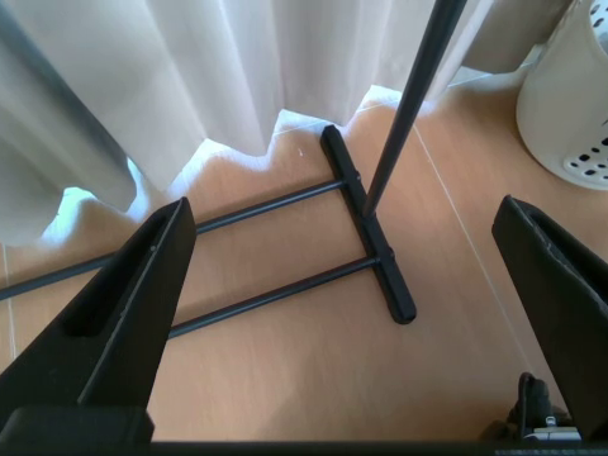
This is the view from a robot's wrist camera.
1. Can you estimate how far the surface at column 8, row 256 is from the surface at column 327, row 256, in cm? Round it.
I'd say 60 cm.
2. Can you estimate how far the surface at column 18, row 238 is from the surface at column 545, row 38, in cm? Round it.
I'd say 104 cm.
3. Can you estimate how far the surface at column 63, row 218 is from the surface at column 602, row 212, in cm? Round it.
I'd say 107 cm.
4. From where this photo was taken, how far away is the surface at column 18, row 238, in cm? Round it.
About 75 cm.
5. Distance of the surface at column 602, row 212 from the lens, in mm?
Its depth is about 814 mm.
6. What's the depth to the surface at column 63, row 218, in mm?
813 mm, roughly.
